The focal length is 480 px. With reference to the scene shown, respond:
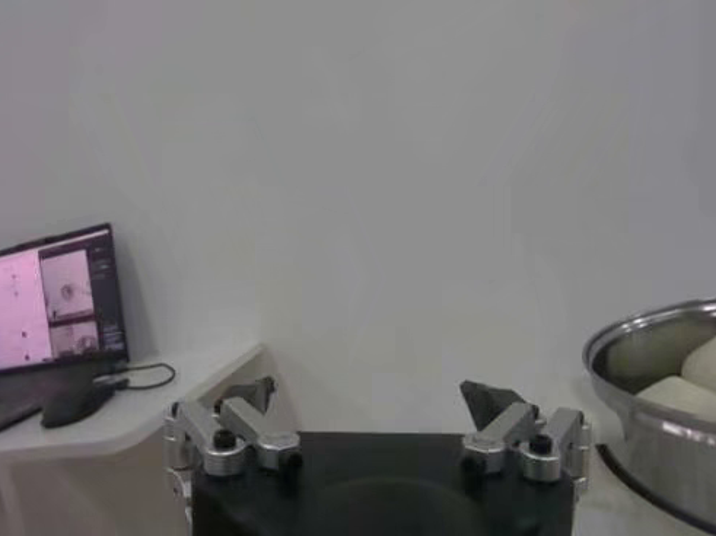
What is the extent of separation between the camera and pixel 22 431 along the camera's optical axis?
58.5cm

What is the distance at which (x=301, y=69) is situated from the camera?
2.534 ft

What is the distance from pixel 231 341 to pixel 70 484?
1.693 feet

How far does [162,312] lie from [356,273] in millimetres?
388

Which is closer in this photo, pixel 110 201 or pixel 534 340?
pixel 534 340

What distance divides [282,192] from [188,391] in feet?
1.158

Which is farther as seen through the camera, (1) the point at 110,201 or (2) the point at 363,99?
(1) the point at 110,201

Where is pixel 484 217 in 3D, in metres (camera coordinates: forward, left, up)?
(0.716, -0.188, 0.075)

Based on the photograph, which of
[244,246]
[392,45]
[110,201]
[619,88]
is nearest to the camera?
[619,88]

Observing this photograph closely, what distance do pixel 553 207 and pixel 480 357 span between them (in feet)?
0.811

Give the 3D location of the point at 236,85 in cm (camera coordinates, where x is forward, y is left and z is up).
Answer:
(80.6, 20.5, 30.9)

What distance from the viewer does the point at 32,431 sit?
1.894 ft

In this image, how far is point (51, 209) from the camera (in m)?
0.940

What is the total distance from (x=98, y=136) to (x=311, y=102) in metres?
0.432

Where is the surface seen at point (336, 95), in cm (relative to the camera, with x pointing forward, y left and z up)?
(76.1, 3.5, 27.4)

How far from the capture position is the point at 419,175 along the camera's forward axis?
2.420 ft

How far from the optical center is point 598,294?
0.683 m

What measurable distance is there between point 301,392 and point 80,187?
1.908ft

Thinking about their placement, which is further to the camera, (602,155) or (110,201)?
(110,201)

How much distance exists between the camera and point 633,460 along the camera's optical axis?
32.0cm

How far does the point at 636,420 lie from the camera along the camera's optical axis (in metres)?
0.310

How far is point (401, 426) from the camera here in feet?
2.570

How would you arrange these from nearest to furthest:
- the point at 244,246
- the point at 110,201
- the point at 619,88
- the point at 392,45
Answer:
the point at 619,88, the point at 392,45, the point at 244,246, the point at 110,201
